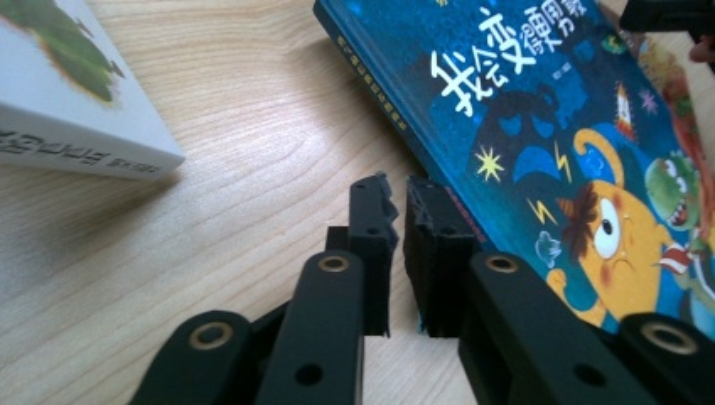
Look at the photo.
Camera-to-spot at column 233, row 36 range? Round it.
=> ~16 cm.
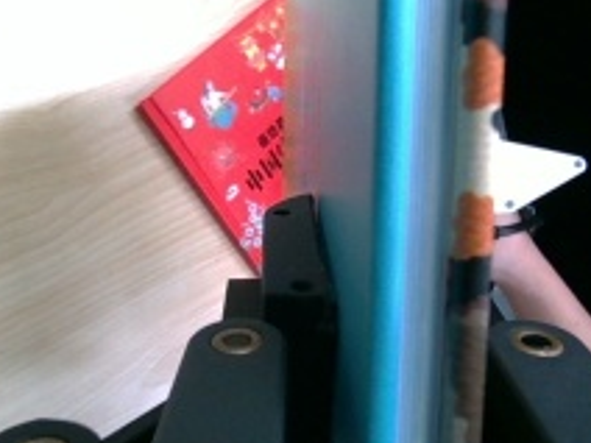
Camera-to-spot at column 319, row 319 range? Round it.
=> ~8 cm.
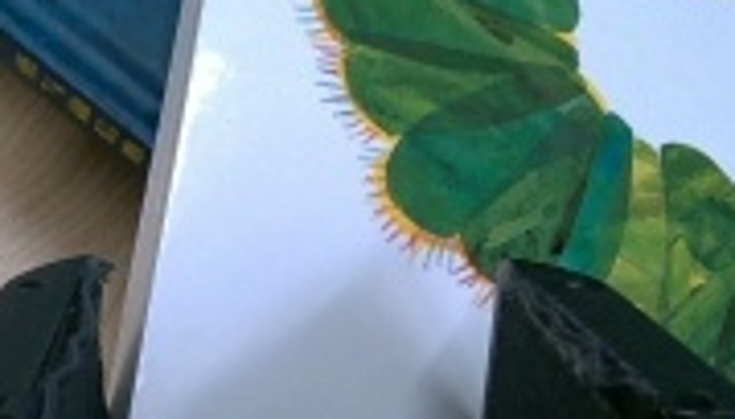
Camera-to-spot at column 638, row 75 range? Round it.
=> ~15 cm.
